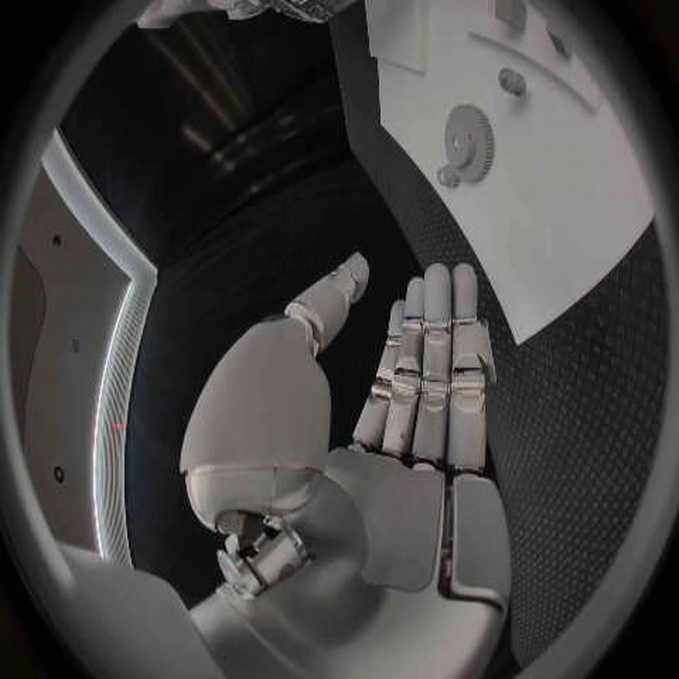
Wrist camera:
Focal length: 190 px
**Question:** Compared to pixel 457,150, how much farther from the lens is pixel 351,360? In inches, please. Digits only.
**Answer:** 17.2

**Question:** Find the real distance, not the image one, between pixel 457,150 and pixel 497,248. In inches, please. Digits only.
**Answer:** 2.9

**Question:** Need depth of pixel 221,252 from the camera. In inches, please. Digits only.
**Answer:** 33.2

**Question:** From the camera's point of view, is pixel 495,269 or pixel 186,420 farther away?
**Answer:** pixel 186,420

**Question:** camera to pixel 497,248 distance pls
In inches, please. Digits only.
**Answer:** 5.1

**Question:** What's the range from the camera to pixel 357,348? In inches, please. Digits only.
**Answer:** 22.0

